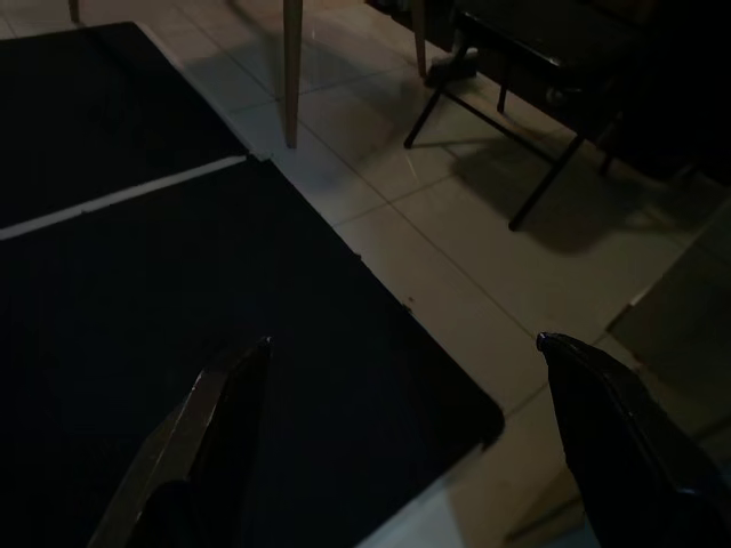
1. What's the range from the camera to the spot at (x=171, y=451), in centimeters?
I'd say 7.0cm.
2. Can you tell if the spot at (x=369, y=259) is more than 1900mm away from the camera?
no
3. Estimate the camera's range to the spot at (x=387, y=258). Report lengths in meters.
1.072m, roughly.
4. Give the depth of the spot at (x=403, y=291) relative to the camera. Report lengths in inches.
Estimated at 40.0in.
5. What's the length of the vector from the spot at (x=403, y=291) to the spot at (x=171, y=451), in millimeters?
About 953mm.
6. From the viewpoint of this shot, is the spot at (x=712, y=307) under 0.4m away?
no
